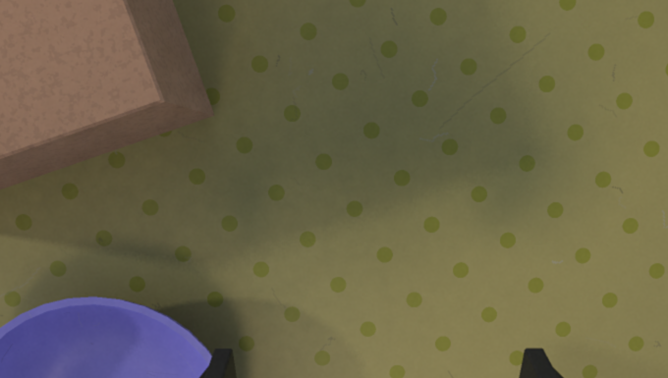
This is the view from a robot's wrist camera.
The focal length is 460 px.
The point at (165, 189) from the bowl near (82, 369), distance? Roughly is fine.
about 89 mm
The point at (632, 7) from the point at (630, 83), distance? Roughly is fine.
about 32 mm
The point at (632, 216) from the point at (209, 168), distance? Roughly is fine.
about 190 mm
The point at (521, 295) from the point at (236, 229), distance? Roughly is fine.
about 132 mm
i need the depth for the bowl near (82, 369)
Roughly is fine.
about 206 mm
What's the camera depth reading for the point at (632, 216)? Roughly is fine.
about 209 mm
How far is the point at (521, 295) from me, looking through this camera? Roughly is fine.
about 211 mm
